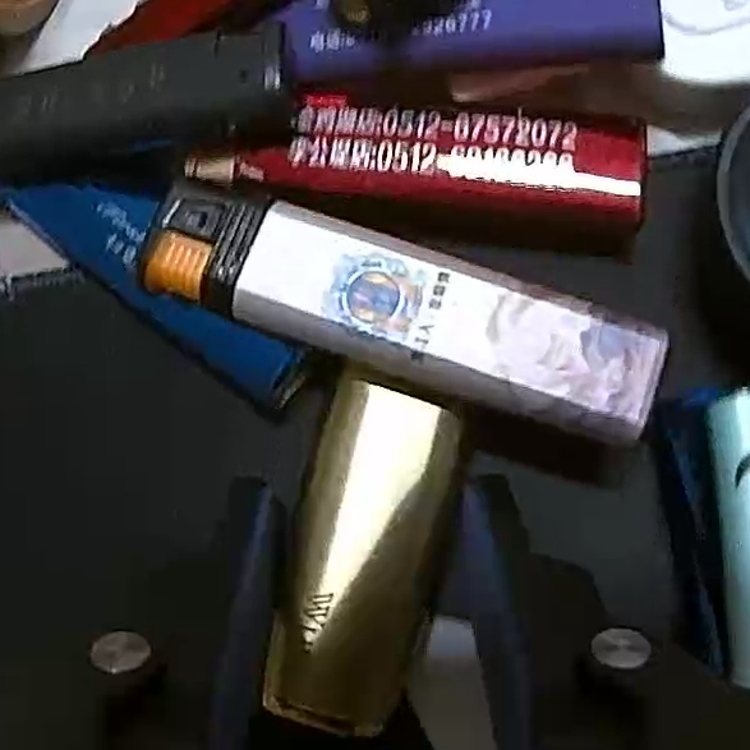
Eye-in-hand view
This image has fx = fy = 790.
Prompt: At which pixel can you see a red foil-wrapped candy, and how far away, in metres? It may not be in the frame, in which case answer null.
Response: null

Prompt: Give the pixel coordinates of a gold lighter. It may not be in the frame, in which case answer null.
Response: column 364, row 566

